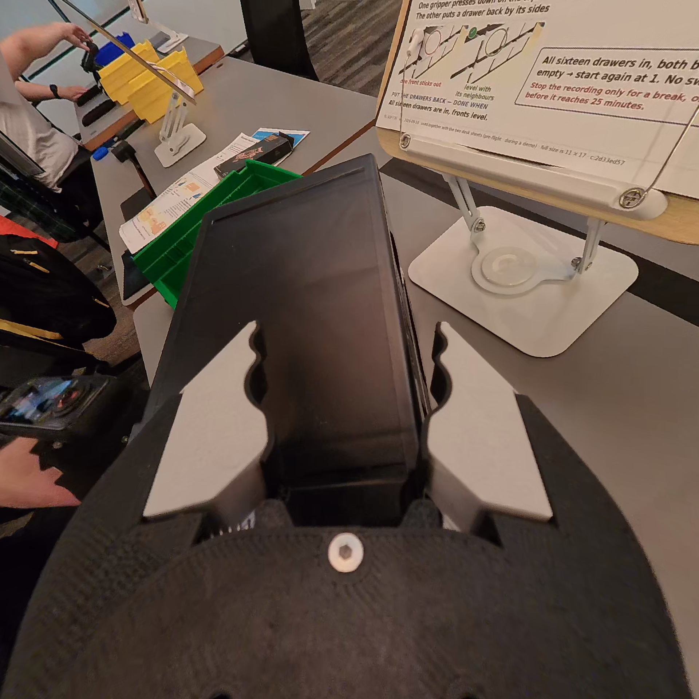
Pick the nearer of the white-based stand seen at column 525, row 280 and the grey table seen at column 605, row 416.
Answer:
grey table
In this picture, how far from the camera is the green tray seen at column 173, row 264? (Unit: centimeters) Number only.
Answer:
55.7
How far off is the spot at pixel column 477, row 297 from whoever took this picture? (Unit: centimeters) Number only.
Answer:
37.7
